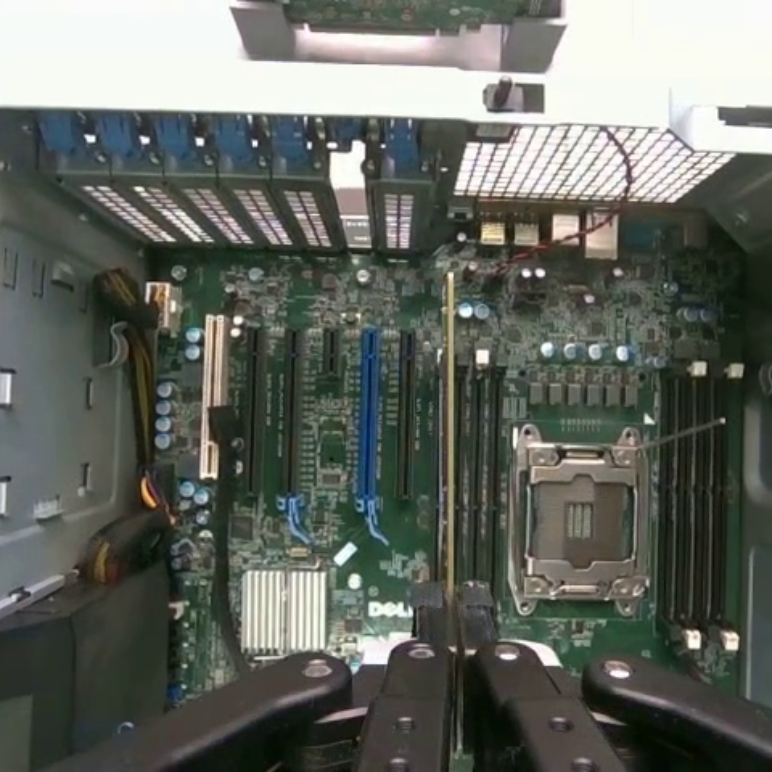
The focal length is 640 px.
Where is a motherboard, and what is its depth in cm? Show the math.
Location: (486, 410)
Edges: (165, 463), (739, 451)
Span in pixels = √((739 - 165)² + (463 - 451)²) = 574 px
Real span ≈ 31.4 cm
Distance = focal length × real span / span in pixels = 640 × 31.4 / 574 = 35.0 cm
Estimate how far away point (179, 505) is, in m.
0.330
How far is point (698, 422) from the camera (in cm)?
34.6
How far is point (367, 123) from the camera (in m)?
0.231
